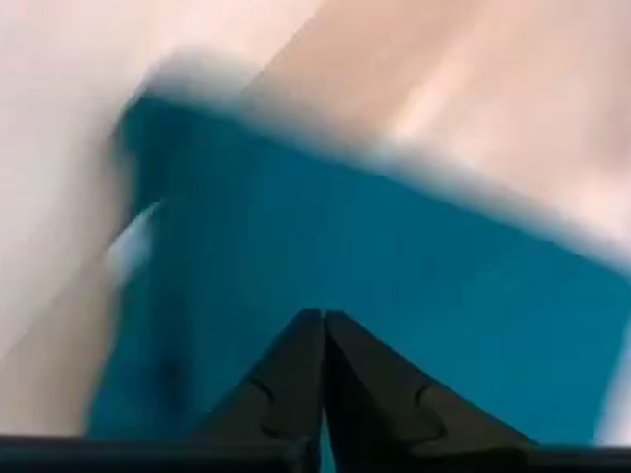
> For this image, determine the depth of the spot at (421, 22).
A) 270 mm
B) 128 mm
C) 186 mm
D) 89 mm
C) 186 mm
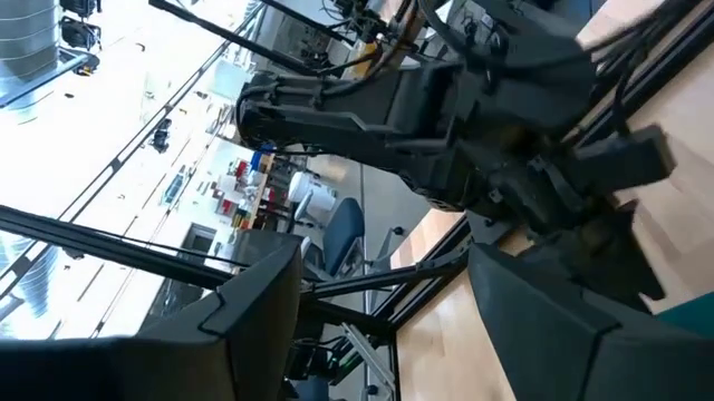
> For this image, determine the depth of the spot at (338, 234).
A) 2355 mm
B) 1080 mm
A) 2355 mm
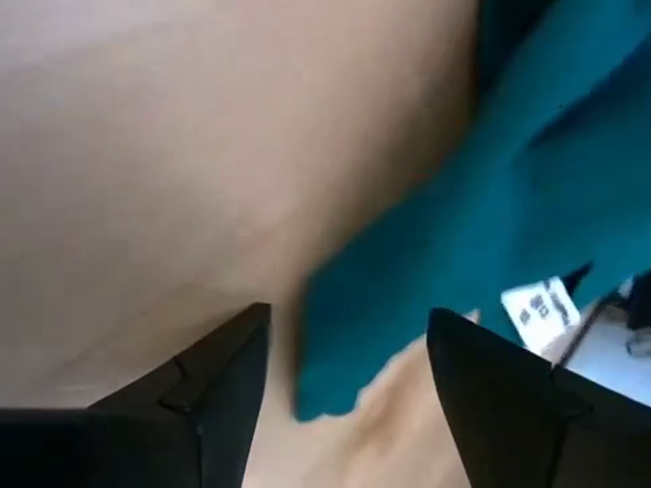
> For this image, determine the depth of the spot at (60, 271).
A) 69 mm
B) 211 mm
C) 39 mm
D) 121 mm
A) 69 mm
